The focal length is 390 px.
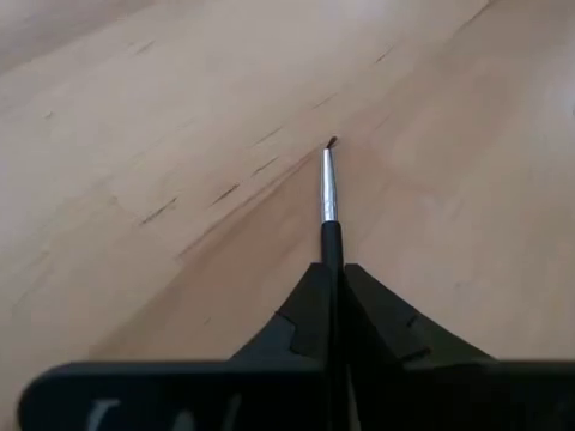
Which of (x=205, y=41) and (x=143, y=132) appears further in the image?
(x=205, y=41)

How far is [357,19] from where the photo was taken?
14.5 centimetres

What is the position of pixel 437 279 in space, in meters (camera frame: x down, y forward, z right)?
(0.016, 0.098, 0.039)

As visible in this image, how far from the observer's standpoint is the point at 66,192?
0.105 metres

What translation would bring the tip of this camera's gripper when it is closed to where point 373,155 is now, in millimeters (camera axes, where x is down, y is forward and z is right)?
(-38, 6, 11)

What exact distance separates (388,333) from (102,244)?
2.85 inches

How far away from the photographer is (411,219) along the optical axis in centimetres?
10.5

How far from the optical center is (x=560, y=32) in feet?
0.483

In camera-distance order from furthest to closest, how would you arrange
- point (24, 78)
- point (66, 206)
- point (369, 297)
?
point (24, 78), point (66, 206), point (369, 297)

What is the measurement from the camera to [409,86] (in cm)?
12.9

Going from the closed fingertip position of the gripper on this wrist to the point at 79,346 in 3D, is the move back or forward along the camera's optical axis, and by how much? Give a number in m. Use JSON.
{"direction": "back", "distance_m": 0.022}

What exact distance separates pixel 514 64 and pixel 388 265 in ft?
0.316

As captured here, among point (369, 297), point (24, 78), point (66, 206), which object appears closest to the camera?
point (369, 297)

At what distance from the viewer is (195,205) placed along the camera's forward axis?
0.105m

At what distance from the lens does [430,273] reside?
0.098 meters

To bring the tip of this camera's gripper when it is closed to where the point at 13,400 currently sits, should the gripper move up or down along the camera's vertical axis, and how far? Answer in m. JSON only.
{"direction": "down", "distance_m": 0.018}

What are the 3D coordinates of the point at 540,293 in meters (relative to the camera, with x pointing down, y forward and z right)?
(0.020, 0.097, 0.065)

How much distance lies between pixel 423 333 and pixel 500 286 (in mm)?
44

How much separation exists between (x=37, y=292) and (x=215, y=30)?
3.98 inches

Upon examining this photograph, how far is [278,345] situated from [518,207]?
0.085m

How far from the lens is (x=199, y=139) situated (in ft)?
0.378

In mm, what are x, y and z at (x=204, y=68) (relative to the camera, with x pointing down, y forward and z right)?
(-48, 129, -27)

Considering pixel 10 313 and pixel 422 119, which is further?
pixel 422 119

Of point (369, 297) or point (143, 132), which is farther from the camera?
point (143, 132)

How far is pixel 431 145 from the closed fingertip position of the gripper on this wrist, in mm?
52

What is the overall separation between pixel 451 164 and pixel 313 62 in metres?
0.057

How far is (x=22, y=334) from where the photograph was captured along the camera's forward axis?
87 mm
